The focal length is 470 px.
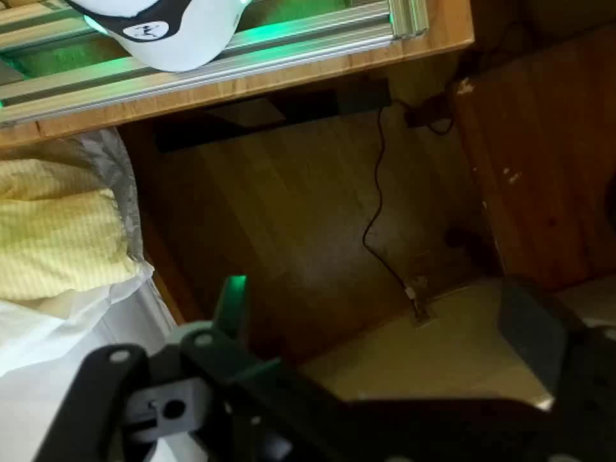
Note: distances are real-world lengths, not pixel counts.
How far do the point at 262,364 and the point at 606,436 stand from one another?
6.1cm

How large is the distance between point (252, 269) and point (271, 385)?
4.491 feet

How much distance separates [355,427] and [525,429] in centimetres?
3.4

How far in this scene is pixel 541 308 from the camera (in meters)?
0.137

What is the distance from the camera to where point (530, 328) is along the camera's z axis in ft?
0.468

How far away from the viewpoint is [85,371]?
0.332 feet

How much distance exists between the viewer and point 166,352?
11.8 cm

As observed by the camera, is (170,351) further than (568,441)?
Yes

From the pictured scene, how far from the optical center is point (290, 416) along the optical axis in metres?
0.083

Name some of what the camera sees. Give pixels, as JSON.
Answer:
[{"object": "wooden nightstand", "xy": [587, 154]}]

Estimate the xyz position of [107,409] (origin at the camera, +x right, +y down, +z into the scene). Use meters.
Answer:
(-0.039, 0.034, 0.089)

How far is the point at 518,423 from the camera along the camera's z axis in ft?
0.297

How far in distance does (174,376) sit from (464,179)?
1373 mm

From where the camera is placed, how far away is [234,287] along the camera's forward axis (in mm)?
146

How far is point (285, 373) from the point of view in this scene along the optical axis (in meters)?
0.095

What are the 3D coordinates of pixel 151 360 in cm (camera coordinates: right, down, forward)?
(-3.8, 3.2, 11.3)
